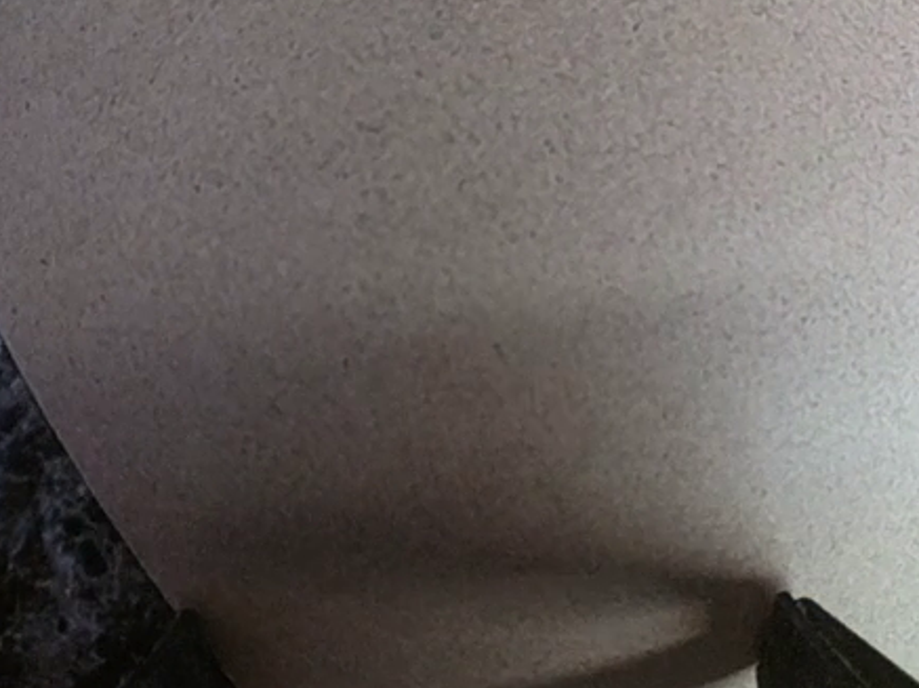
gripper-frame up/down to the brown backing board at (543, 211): 58 millimetres up
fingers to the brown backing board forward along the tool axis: 20 millimetres
